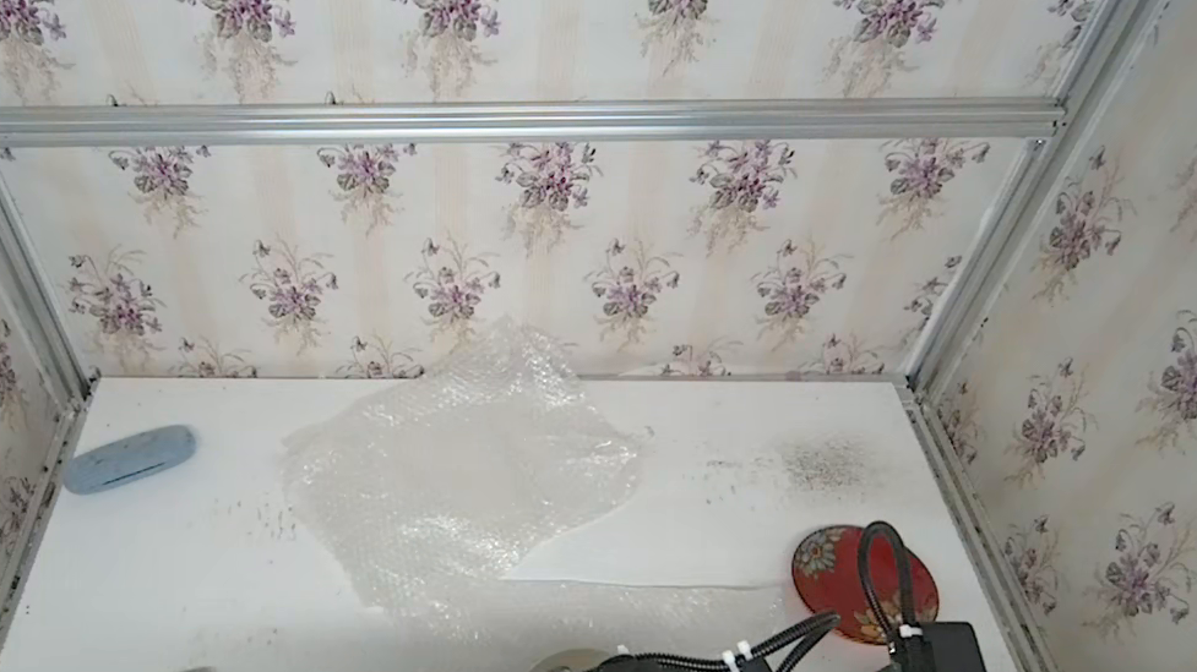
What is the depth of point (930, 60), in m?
0.94
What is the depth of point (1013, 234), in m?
1.07
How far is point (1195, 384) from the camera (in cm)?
84.1
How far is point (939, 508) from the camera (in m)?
1.11
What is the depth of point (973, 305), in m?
1.15
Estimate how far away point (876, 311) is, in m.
1.20
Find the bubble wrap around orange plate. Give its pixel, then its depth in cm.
(498, 436), 114.5 cm
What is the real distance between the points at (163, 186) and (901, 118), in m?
0.82
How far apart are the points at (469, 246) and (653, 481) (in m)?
0.37
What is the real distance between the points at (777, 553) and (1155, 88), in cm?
59.2
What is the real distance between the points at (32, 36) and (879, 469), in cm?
108.2
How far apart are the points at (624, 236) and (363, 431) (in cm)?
40.7
